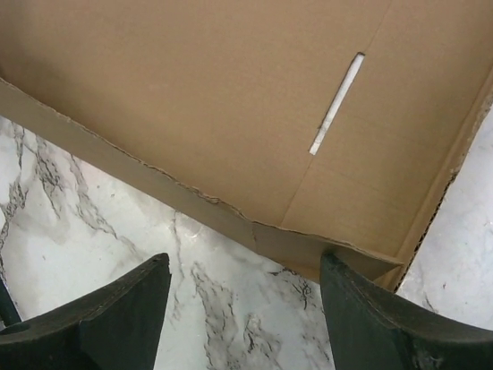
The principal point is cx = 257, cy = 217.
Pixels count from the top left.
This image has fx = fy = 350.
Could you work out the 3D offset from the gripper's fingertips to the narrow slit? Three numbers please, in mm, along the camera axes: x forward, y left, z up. (38, -58, 100)
